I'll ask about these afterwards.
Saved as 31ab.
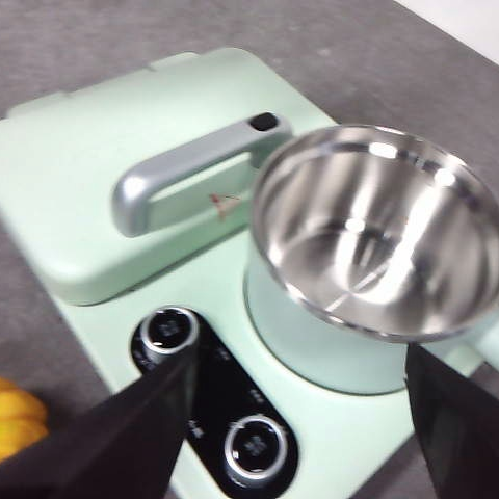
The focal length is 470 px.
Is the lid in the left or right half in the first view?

left

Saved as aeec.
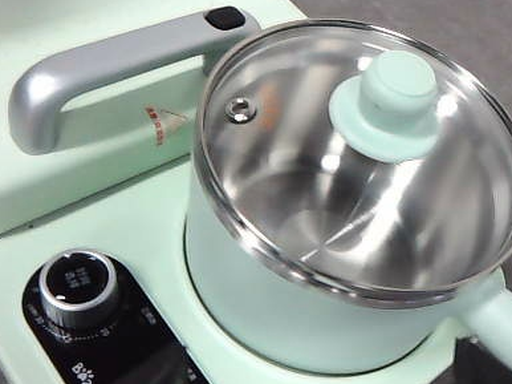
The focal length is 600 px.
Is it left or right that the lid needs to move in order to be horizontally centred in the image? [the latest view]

left

